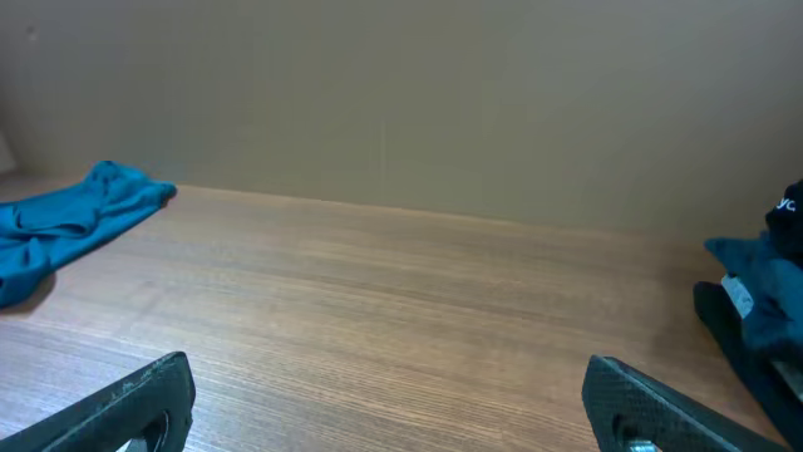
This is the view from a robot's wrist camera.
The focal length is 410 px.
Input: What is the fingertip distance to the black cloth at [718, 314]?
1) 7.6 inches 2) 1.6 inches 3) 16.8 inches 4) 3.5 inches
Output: 3
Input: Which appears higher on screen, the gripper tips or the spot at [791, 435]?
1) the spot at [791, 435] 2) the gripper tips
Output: 2
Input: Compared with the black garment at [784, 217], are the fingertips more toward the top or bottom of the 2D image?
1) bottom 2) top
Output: 1
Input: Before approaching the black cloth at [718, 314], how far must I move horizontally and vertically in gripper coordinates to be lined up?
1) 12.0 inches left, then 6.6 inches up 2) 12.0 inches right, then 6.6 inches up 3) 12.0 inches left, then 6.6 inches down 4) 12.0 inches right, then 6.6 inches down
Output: 4
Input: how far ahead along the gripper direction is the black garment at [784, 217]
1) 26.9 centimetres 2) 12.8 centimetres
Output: 1
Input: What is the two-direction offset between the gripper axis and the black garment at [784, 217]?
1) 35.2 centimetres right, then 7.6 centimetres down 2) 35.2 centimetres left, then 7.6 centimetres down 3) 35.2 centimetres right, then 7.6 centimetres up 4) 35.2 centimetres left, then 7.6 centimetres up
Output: 1
